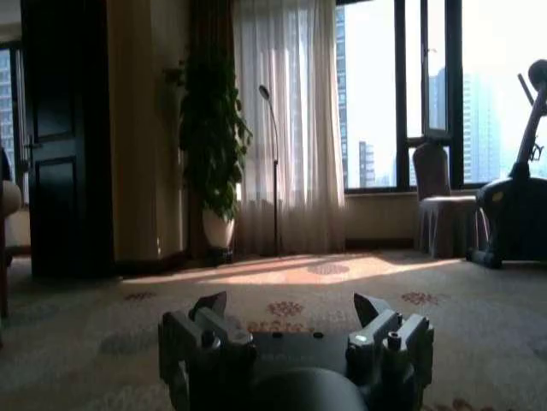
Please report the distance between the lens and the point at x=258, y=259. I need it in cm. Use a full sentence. Relative to the camera, the point at x=258, y=259 sits at a depth of 295.2 cm.
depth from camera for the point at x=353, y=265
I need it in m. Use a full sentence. The z-distance from the camera to the point at x=353, y=265 is 2.468 m.
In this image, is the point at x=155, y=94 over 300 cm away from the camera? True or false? false
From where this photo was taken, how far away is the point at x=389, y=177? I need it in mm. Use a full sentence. The distance between the lens and the point at x=389, y=177 is 3294 mm.
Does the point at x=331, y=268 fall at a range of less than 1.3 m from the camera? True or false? false
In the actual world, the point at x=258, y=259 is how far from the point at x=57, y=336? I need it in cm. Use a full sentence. The vector from the point at x=258, y=259 to the point at x=57, y=336 has a length of 184.4 cm.
